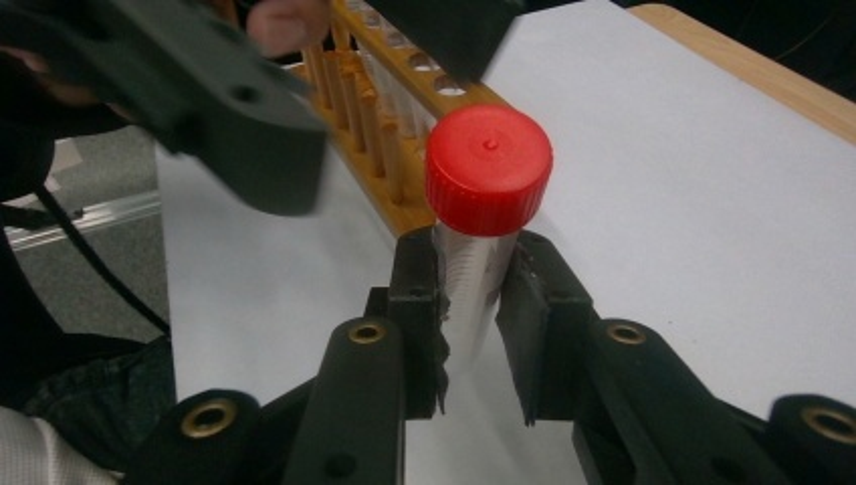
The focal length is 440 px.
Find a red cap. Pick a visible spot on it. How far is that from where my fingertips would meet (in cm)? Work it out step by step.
Where the fingertips would meet: at (462, 267), depth ≈ 11.2 cm
Red cap: at (489, 152), depth ≈ 6.0 cm
Ahead = object depth − fingertip depth = 6.0 − 11.2 = -5.2 cm
Right of the fingertips ≈ 0.0 cm
Down from the fingertips ≈ -1.9 cm
Distance = √(ahead² + right² + down²) = √((-5.2)² + 0.0² + (-1.9)²) = 5.5 cm
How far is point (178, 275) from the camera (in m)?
0.27
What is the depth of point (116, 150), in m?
1.38
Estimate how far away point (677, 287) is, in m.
0.26
